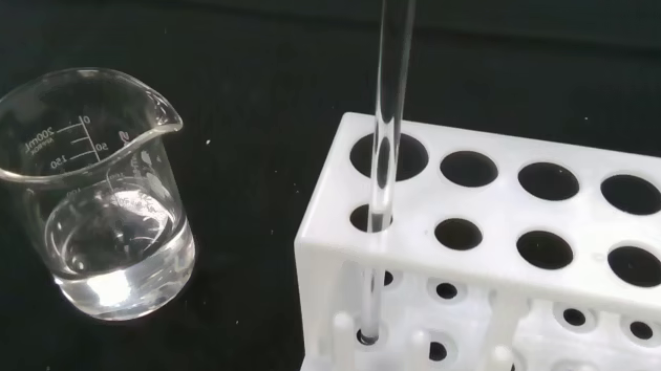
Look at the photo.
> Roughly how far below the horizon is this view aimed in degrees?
47
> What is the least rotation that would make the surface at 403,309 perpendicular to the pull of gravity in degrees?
1
